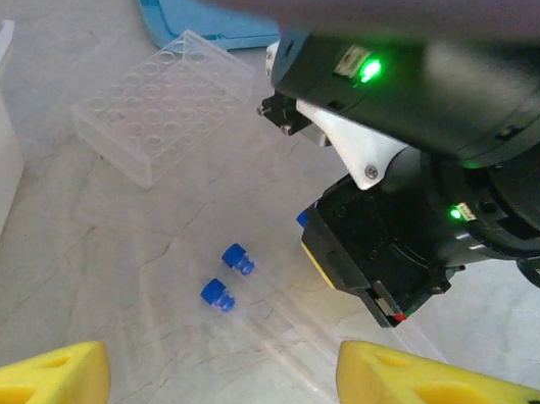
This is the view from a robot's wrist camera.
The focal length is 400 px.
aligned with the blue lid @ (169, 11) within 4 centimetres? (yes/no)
No
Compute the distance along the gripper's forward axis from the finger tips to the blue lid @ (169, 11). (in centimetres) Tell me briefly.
Roughly 39.1 centimetres ahead of the tips.
